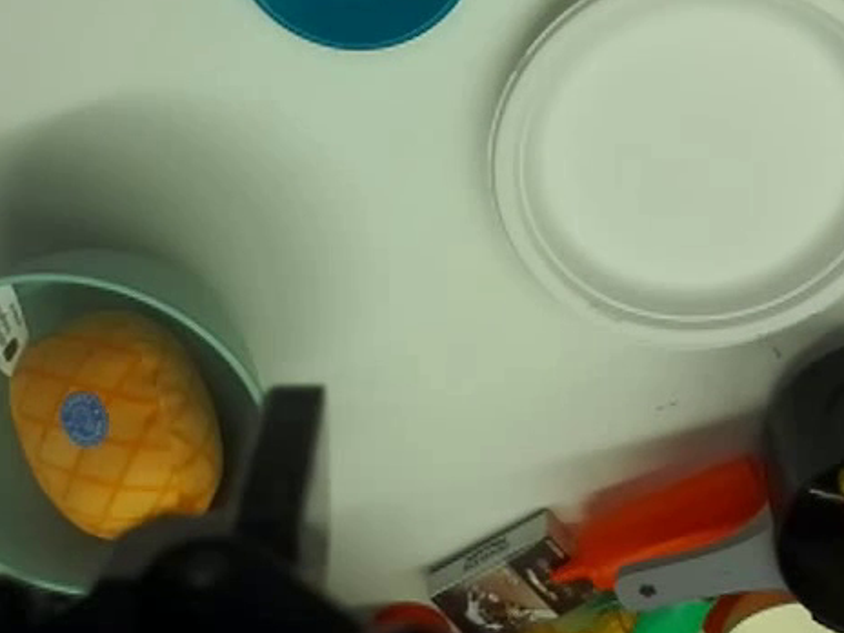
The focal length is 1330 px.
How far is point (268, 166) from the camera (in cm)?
58.1
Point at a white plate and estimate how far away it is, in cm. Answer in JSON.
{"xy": [704, 130], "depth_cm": 55.5}
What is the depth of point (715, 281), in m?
0.59
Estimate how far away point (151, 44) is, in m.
0.56
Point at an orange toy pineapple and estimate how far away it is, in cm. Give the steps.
Position in the image: (115, 411)
Opposite edges: (84, 316), (145, 520)
Span in the image = √((145 − 84)² + (520 − 316)²) = 213 px
Real span ≈ 9.0 cm
Distance from the camera = focal length × real span ÷ span in the image = 1330 × 9.0 ÷ 213 = 56.2 cm
